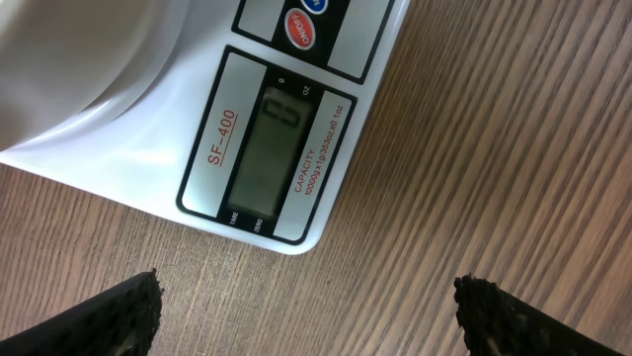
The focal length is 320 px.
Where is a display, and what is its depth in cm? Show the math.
Pixel: (269, 159)
Endpoints: (251, 214), (290, 96)
Span in the image = √((290 - 251)² + (214 - 96)²) = 124 px
True span ≈ 5.1 cm
Depth = focal length × true span / span in the image = 320 × 5.1 / 124 = 13.2 cm
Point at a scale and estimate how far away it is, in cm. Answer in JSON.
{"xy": [222, 156], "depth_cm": 12.8}
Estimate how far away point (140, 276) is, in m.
0.088
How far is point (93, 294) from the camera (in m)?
0.155
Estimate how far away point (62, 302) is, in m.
0.155
